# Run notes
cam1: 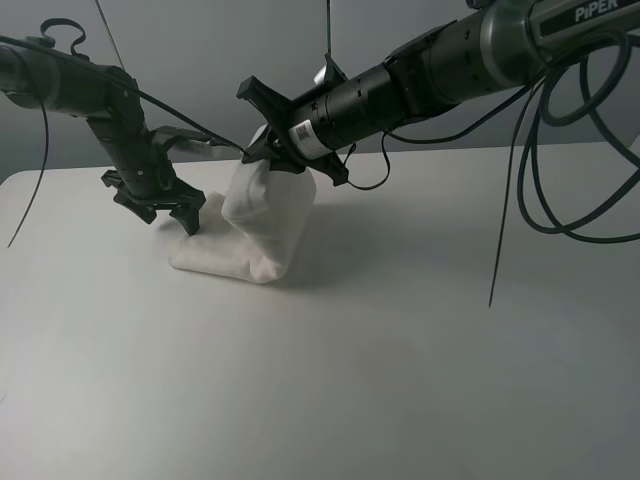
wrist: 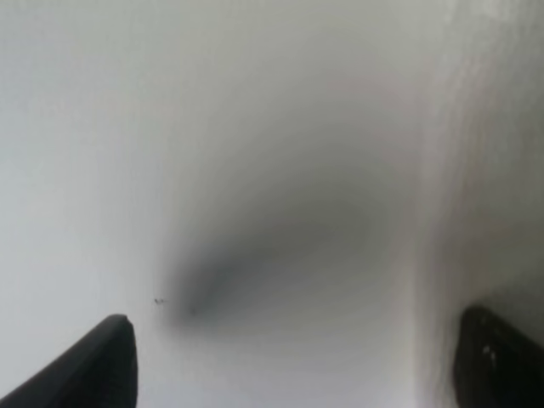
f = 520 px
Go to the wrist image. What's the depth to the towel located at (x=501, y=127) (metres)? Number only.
0.116
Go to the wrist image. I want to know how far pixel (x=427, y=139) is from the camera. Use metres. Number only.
0.121
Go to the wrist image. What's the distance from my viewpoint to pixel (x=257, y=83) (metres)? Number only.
0.123
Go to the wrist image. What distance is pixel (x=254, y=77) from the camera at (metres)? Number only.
0.122
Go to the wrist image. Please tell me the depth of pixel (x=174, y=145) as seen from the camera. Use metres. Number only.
0.127
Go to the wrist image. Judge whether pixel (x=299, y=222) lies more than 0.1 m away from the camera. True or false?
True
